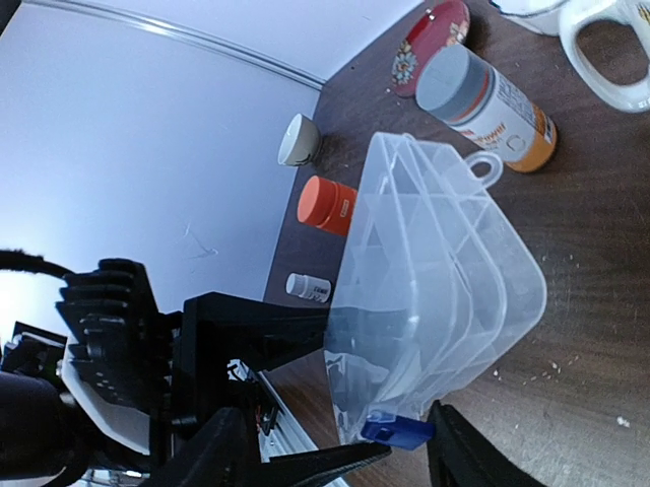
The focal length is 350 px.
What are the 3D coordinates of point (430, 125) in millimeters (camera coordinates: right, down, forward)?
(118, -137, 380)

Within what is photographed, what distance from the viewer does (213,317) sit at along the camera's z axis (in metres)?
0.16

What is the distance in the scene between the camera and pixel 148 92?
2.351 feet

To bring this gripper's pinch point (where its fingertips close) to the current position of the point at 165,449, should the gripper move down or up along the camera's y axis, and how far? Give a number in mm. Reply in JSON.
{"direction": "down", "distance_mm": 36}

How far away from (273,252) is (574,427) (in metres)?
0.77

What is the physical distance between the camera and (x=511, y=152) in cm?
21.6

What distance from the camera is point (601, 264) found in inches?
6.68

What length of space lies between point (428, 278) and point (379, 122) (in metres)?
0.48

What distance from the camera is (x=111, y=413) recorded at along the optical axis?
0.324 ft

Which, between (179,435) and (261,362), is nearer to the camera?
(179,435)

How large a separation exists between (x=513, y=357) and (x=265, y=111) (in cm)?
81.5

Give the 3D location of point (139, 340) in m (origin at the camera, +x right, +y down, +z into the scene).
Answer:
(-0.058, 0.030, 0.090)

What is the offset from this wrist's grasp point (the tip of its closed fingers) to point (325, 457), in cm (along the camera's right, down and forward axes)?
(-0.4, 3.2, 2.8)

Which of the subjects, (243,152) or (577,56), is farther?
(243,152)

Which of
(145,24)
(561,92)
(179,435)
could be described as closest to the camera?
(179,435)

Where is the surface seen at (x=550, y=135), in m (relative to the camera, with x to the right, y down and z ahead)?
(0.163, -0.078, 0.211)

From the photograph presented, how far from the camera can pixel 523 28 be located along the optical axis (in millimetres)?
264

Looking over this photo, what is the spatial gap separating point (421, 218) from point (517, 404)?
20.3 cm

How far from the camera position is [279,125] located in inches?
33.80

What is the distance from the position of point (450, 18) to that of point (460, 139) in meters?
0.20

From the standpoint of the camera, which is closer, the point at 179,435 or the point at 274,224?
the point at 179,435

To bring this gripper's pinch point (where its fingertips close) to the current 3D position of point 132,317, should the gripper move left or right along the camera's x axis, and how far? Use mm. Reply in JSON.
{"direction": "left", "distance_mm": 58}

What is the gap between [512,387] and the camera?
8.03 inches

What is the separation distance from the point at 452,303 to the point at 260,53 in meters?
0.93

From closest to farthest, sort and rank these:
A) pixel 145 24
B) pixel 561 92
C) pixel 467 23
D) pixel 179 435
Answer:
pixel 179 435 < pixel 561 92 < pixel 467 23 < pixel 145 24

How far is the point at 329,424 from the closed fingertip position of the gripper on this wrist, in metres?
0.35

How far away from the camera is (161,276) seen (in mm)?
743
